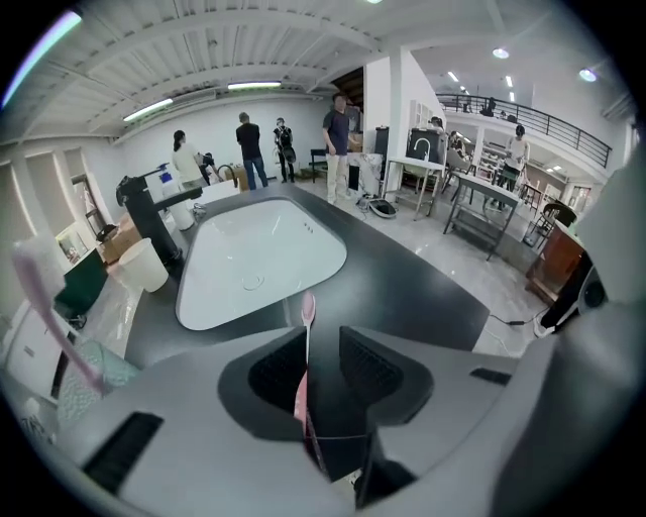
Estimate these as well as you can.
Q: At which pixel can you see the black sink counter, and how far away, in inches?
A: <414, 288>, 7.6 inches
